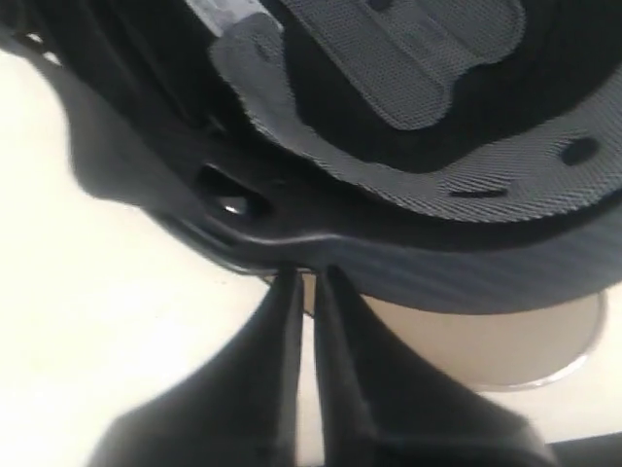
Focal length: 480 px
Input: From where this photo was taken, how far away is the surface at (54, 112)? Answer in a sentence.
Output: The distance between the lens and the surface at (54, 112) is 26.7 cm.
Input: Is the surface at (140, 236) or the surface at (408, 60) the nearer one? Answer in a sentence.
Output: Weighing the surface at (140, 236) against the surface at (408, 60) for camera distance, the nearer is the surface at (408, 60).
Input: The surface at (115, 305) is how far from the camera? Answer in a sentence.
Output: By my estimate, the surface at (115, 305) is 27.2 cm from the camera.
